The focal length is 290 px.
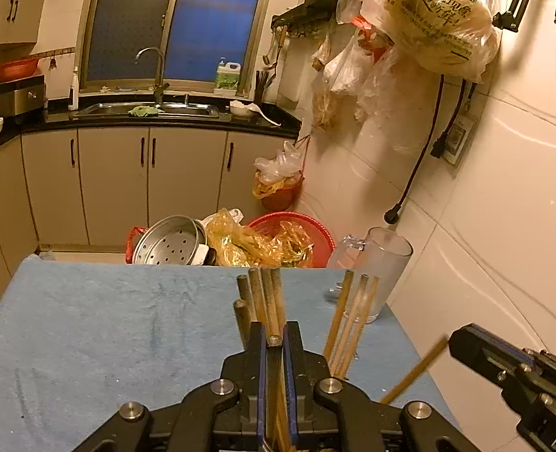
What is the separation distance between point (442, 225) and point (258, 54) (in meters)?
1.543

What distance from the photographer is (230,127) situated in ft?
4.147

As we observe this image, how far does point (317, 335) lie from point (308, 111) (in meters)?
1.094

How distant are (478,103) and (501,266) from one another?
1.026ft

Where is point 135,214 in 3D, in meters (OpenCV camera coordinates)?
(-0.736, -0.073, 1.375)

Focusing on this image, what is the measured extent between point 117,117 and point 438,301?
4.530 ft

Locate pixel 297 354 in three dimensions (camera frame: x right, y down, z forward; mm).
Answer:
(7, 43, 90)

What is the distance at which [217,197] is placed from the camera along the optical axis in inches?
56.80

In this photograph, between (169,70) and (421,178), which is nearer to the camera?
(421,178)

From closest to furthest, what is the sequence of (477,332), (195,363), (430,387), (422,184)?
(477,332)
(195,363)
(430,387)
(422,184)

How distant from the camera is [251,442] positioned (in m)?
0.058

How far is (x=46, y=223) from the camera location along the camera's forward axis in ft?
4.044

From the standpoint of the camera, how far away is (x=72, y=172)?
114.5 cm

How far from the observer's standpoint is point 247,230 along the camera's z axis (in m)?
0.899

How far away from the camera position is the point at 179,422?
0.056 m

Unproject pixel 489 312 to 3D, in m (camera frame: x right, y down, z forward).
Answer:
(0.379, 0.141, 0.397)

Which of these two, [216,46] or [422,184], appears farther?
[216,46]

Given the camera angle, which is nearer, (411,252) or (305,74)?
(411,252)

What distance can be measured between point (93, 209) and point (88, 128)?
440 millimetres

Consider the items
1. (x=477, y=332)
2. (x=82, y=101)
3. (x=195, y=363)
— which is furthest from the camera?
(x=82, y=101)

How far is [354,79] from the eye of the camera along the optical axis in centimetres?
75.6

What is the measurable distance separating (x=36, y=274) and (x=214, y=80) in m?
1.649

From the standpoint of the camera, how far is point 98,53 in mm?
1346
